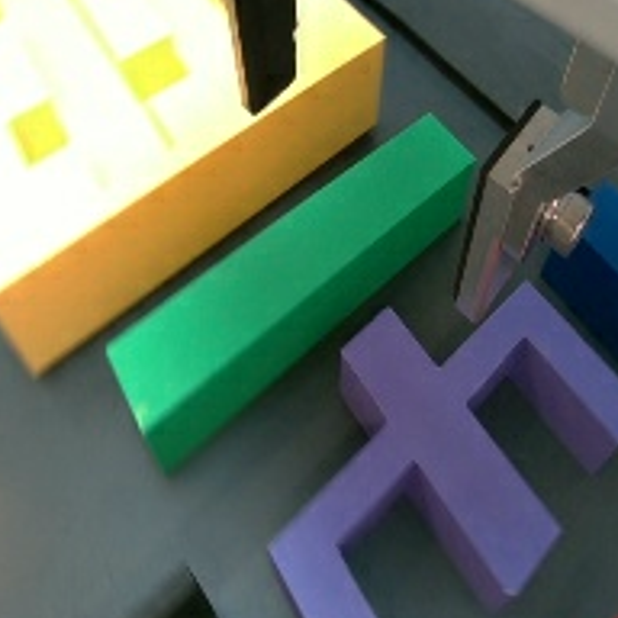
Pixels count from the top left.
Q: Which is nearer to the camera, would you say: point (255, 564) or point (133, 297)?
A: Point (255, 564)
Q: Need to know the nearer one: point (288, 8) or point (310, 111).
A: Point (288, 8)
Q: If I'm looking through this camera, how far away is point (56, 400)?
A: 25.3 cm
